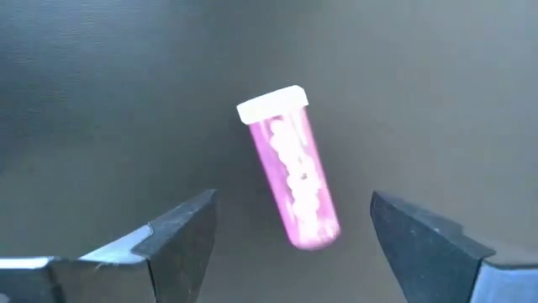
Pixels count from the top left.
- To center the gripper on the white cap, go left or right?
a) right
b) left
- b
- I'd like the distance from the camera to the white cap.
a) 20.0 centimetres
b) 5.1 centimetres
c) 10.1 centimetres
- c
